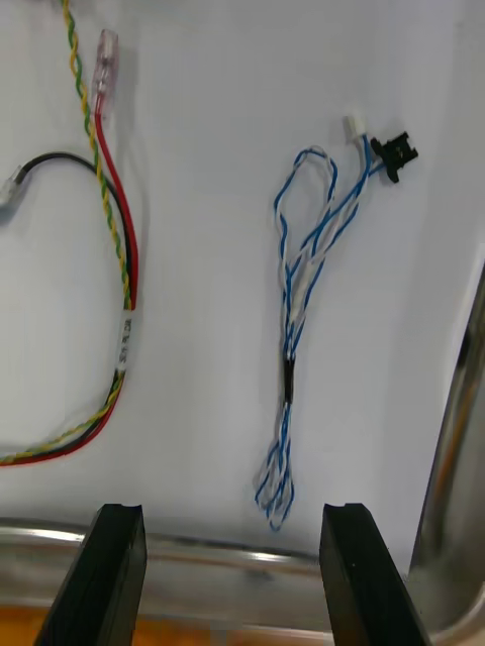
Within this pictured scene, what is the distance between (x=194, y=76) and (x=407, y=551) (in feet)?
0.65

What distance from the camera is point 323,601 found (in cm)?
15.9

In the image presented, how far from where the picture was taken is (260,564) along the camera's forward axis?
169 millimetres

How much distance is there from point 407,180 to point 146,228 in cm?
8.7

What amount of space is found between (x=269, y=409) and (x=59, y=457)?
0.299 feet

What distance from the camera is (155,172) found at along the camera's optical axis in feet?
0.43

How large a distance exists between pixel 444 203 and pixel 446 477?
105mm

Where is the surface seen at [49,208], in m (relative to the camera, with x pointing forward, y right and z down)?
(0.136, -0.063, -0.039)

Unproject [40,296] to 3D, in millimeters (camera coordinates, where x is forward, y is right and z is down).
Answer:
(146, -71, -10)

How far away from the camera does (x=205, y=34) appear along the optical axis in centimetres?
11.8

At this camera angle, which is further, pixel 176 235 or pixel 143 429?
pixel 143 429

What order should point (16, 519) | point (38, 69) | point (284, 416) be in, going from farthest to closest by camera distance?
point (16, 519)
point (284, 416)
point (38, 69)

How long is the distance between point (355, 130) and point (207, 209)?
52 mm

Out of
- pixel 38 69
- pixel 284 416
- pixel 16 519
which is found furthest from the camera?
pixel 16 519

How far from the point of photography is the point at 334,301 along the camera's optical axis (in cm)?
14.0

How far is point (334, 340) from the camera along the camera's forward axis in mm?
145

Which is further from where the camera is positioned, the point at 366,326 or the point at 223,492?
the point at 223,492

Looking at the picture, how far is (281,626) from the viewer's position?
152mm

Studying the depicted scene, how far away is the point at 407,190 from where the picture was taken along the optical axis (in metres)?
0.13

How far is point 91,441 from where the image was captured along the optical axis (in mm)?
164

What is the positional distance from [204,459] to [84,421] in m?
0.05

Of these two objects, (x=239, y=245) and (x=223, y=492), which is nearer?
(x=239, y=245)

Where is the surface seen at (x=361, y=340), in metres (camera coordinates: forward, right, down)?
(0.145, 0.046, 0.007)
